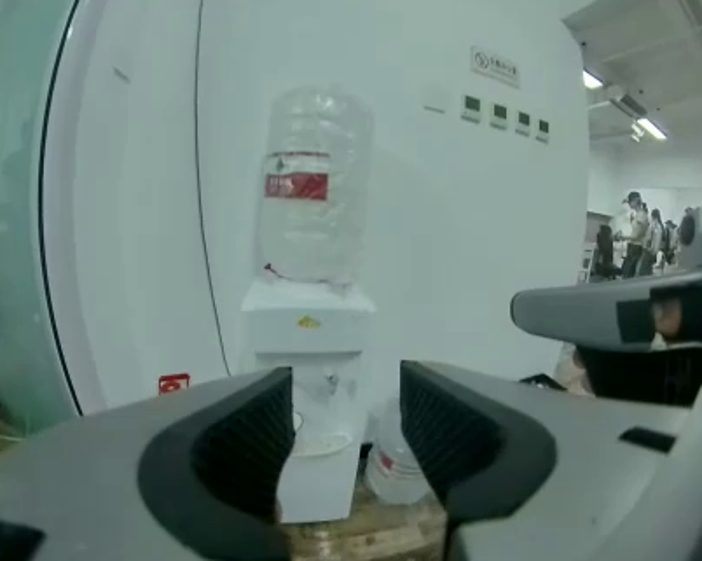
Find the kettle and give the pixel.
no kettle in this image

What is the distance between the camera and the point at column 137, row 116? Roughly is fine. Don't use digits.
fifty-four centimetres

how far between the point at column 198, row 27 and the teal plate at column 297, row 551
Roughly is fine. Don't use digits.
teal plate not found

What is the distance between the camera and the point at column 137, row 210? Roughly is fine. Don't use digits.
sixty-three centimetres

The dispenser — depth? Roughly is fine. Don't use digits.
fifty-six centimetres

